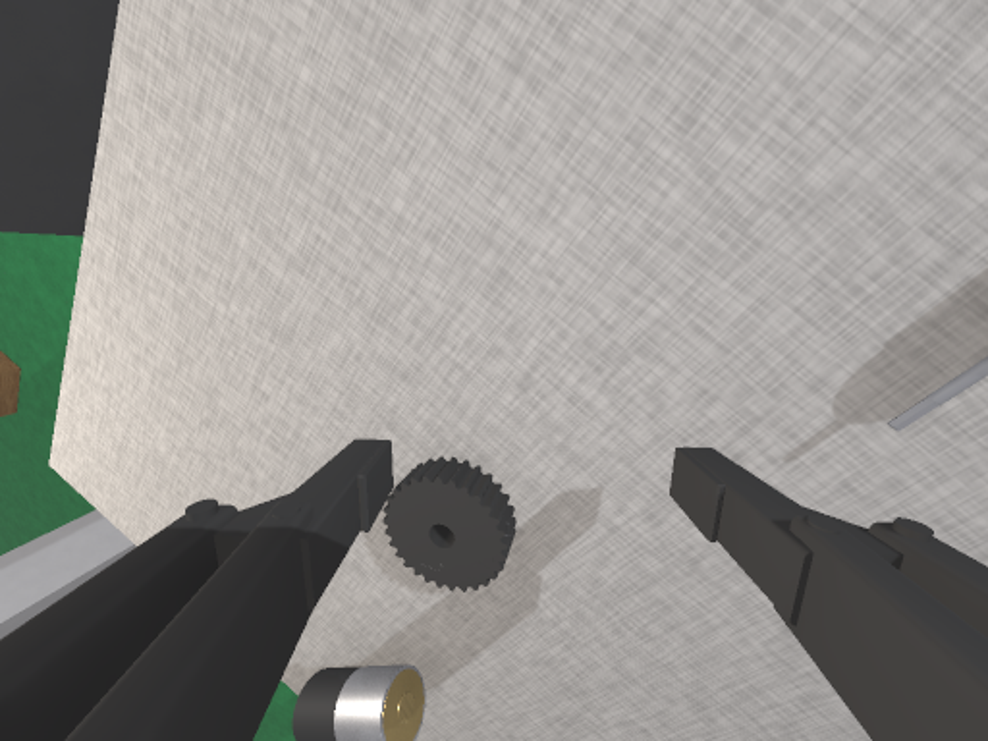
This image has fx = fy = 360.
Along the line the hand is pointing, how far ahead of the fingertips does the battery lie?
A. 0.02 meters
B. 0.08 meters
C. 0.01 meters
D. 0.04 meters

D

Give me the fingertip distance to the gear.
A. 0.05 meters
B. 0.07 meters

A

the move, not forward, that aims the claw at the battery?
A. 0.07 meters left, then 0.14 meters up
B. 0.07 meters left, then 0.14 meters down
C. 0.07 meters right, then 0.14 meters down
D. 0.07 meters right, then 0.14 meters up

B

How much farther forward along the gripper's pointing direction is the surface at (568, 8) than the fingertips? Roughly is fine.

0.02 meters

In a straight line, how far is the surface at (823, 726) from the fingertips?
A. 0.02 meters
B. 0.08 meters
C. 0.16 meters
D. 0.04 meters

C

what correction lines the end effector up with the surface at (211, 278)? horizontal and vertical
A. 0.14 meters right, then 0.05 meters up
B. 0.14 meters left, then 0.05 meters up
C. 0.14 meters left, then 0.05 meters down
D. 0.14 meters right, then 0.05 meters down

B

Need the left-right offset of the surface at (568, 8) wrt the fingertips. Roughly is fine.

0.01 meters right

